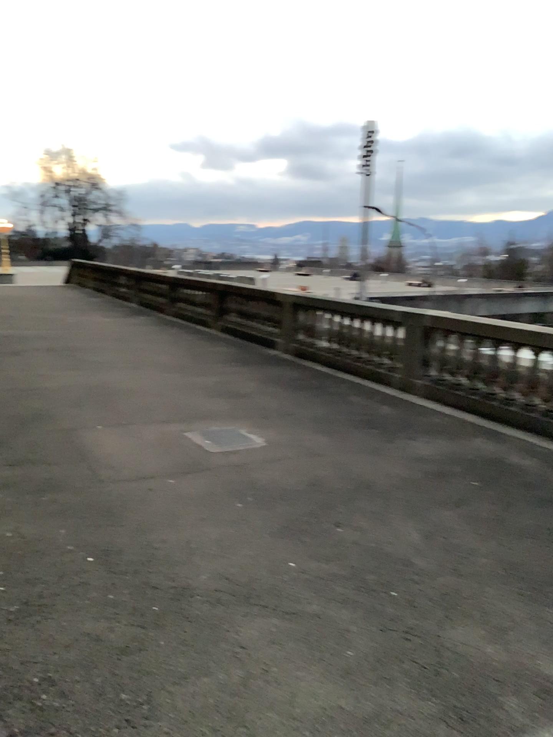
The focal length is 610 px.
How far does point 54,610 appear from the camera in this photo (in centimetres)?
284

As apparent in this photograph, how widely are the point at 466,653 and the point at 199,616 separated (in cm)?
122

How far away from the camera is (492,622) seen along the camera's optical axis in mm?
2967

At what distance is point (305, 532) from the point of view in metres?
3.78

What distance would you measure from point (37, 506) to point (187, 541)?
108cm

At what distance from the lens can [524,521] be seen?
13.6 ft

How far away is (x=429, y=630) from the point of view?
2861 millimetres

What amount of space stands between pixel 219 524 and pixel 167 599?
88cm

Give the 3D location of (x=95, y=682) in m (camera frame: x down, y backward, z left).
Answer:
(1.26, -2.40, 0.70)

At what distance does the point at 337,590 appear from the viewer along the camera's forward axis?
315 cm

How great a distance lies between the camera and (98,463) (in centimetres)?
475

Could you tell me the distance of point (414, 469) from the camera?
16.4 feet

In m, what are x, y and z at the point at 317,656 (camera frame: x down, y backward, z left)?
(1.27, -2.63, -0.18)

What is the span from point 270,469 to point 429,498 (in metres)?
1.23

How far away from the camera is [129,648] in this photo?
261 centimetres

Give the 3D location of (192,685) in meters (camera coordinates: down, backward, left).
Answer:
(1.28, -2.41, 0.32)
